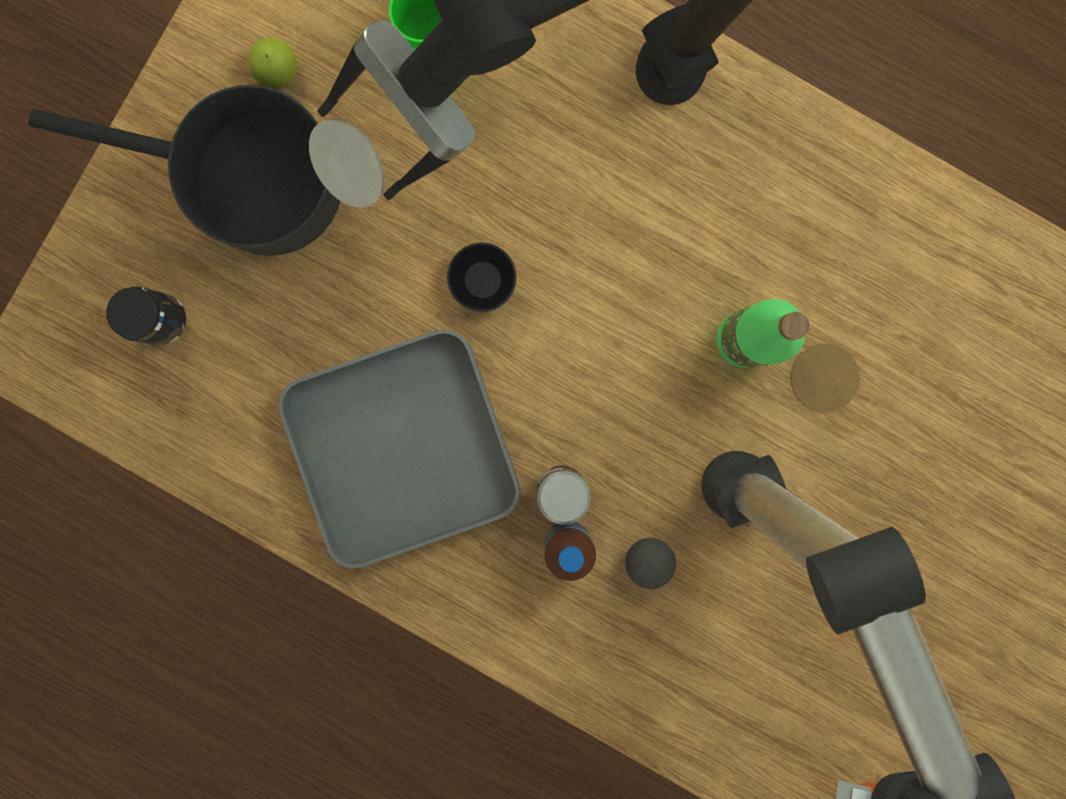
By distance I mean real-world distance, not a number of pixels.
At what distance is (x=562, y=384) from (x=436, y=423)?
0.175 m

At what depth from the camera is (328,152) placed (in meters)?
1.283

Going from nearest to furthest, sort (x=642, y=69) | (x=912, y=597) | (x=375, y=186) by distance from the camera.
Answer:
(x=912, y=597) < (x=375, y=186) < (x=642, y=69)

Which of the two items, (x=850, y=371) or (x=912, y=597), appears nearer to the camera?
(x=912, y=597)

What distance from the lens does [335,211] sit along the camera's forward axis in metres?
1.550

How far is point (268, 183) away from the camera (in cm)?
155.6

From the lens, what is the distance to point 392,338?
5.119 ft

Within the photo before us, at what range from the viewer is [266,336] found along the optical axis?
1560 millimetres

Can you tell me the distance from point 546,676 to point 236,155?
2.642 ft

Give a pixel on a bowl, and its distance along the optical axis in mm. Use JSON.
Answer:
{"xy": [481, 277], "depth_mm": 1556}

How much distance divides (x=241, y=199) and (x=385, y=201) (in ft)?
0.624

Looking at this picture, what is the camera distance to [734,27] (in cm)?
239.4

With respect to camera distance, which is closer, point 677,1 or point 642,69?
point 642,69

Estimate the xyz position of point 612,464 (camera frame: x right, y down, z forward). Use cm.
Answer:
(10.6, 8.7, 156.1)

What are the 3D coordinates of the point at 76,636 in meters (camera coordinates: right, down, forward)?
(-0.932, 0.485, 2.398)

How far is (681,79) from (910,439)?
0.561 metres

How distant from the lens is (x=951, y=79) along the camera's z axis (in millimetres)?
2394

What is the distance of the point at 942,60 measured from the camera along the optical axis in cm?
239.4
